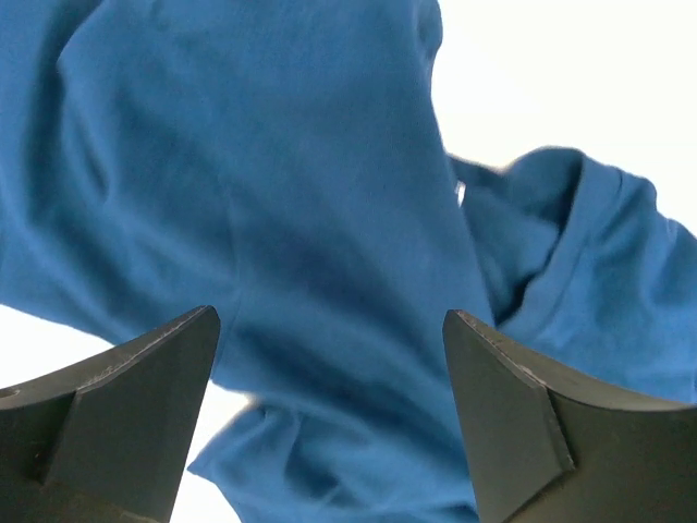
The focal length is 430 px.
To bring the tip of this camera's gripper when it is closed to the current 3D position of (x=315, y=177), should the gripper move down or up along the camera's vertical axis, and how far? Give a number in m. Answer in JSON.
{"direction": "up", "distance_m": 0.057}

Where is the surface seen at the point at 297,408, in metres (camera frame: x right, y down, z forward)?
(-0.025, 0.076, 0.233)

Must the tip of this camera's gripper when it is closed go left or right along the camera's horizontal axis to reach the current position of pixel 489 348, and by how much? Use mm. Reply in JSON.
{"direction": "right", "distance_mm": 41}

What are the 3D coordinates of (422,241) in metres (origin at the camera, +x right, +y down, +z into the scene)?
(0.036, -0.013, 0.198)

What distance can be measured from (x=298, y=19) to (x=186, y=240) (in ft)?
0.34

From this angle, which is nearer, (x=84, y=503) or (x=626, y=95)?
(x=84, y=503)

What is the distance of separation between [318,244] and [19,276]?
0.14m

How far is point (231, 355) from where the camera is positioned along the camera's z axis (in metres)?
0.22

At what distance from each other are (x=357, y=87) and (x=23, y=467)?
158 mm

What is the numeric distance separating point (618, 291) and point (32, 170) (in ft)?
0.91

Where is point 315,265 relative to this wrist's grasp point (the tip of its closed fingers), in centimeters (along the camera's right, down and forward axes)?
(-0.8, -1.8, 5.7)

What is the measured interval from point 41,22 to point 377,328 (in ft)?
0.61

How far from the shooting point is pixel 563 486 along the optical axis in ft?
0.22

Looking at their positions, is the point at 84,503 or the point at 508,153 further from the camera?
the point at 508,153

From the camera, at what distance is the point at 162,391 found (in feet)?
0.35

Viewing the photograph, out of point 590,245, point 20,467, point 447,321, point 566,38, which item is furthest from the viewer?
point 590,245

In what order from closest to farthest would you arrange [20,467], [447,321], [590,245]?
[20,467]
[447,321]
[590,245]

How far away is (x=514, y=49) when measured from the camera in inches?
6.67

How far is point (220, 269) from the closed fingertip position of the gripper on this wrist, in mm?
77

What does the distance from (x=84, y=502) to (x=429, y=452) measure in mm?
205

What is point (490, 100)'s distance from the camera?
0.584 feet

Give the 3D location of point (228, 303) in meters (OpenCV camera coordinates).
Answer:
(-0.058, 0.017, 0.212)

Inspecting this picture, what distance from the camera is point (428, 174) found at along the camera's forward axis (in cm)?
18.6

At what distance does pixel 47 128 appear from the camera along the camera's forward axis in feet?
0.58

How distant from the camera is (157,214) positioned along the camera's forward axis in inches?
7.44

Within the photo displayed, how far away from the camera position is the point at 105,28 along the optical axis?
0.16 m

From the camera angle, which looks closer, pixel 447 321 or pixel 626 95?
pixel 447 321
